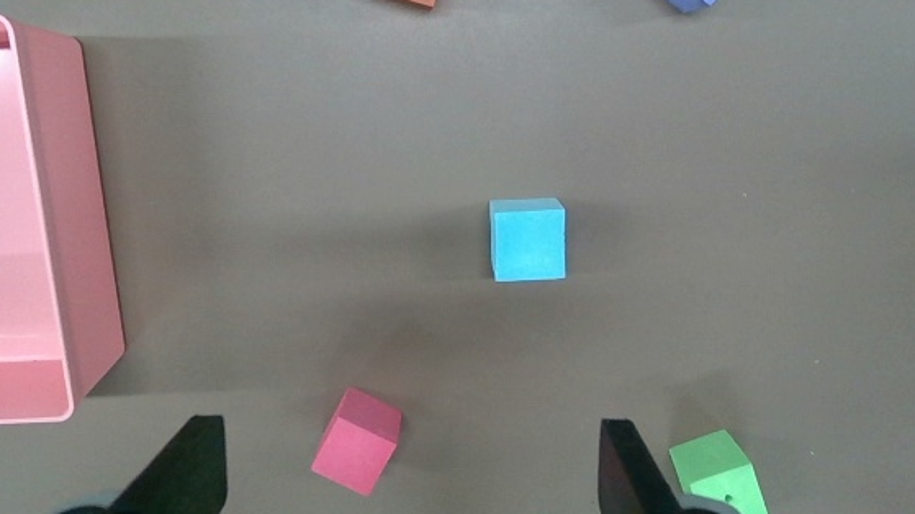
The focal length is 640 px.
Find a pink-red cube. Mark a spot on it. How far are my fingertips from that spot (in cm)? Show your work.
Where the fingertips would meet: pixel (415, 433), depth ≈ 16.4 cm
Pink-red cube: pixel (360, 439), depth ≈ 56.0 cm
Forward = object depth - fingertip depth = 56.0 - 16.4 = 39.6 cm
Right of the fingertips ≈ -7.3 cm
Down from the fingertips ≈ 15.5 cm
Total distance = √(forward² + right² + down²) = √(39.6² + (-7.3)² + 15.5²) = 43.1 cm
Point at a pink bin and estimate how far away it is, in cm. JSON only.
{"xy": [22, 302], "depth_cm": 59.2}
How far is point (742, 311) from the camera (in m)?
0.61
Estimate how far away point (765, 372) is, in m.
0.62
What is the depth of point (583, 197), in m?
0.59
